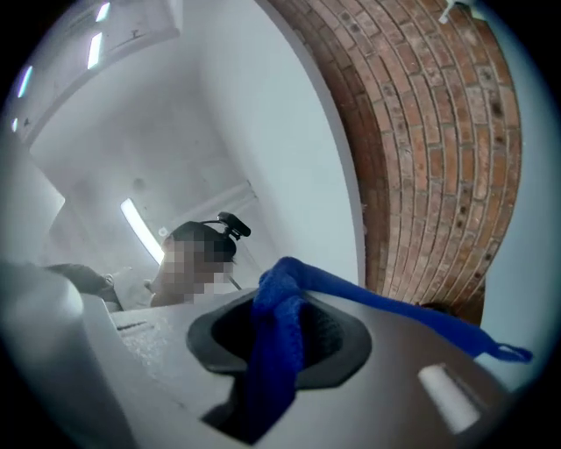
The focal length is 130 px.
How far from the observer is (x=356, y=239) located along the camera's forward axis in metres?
0.67

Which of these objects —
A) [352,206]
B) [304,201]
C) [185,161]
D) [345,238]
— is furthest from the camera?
[185,161]

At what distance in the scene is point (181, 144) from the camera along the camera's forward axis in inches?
52.81

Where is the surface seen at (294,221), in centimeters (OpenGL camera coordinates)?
(12.1, 2.8, -114.9)

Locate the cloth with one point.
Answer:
[278, 338]

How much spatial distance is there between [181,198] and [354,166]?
1.92m

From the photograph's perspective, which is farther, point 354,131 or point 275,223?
point 275,223

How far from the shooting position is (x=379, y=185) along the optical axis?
0.53 metres

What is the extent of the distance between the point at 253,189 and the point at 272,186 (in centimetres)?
54.1

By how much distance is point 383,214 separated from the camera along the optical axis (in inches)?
22.86

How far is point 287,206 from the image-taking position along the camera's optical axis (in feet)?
3.67

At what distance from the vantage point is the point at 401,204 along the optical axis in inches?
18.67

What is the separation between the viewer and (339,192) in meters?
0.59

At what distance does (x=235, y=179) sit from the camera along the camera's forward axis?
1772 millimetres

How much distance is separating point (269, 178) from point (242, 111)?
58.3cm

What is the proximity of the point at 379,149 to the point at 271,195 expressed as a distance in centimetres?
96.2

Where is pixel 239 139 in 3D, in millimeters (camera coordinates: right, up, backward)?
(-400, 822, -1132)

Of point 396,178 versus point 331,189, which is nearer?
point 396,178
